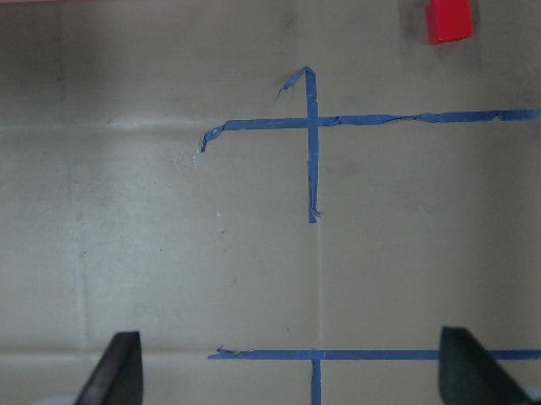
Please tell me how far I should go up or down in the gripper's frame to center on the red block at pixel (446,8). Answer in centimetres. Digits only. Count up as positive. 16.5
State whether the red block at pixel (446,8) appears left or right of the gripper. right
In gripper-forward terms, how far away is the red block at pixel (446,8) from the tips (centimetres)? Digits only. 29.9
